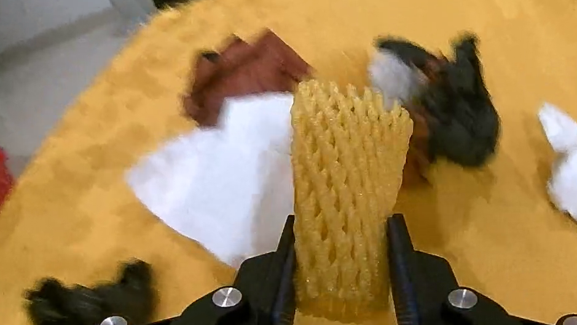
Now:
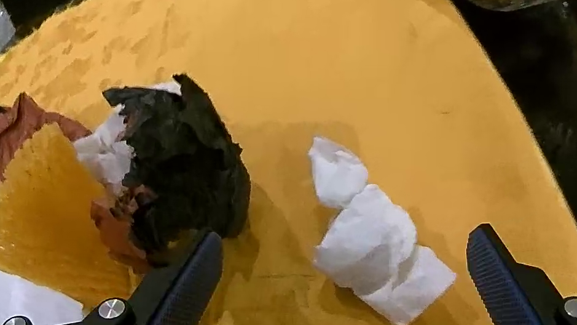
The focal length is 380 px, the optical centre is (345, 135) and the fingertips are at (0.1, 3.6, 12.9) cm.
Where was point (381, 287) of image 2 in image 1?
out of view
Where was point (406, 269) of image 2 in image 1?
out of view
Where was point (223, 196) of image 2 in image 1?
[486, 132]
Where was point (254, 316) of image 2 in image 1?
[496, 226]
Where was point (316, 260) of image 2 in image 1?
[549, 184]
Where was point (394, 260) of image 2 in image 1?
out of view
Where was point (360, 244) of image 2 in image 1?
[576, 179]
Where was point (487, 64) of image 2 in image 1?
out of view
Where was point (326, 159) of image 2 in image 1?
[552, 120]
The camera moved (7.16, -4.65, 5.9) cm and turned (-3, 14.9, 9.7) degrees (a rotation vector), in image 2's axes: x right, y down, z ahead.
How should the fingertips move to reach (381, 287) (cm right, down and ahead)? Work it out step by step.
In image 1: out of view, so can't triangulate
Depth by eye ≈ 13.6 cm
Right of the camera ≈ 1.4 cm
Down from the camera ≈ 5.8 cm
From the fingertips = (right, down, depth) − fingertips = (1.4, 5.8, 13.6) − (0.1, 3.6, 12.9) = (1.3, 2.2, 0.7) cm
Between the fingers? no
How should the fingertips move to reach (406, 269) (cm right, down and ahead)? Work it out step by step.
In image 1: out of view, so can't triangulate
Depth by eye ≈ 13.8 cm
Right of the camera ≈ 2.3 cm
Down from the camera ≈ 5.1 cm
From the fingertips = (right, down, depth) − fingertips = (2.3, 5.1, 13.8) − (0.1, 3.6, 12.9) = (2.2, 1.5, 0.9) cm
Between the fingers? maybe
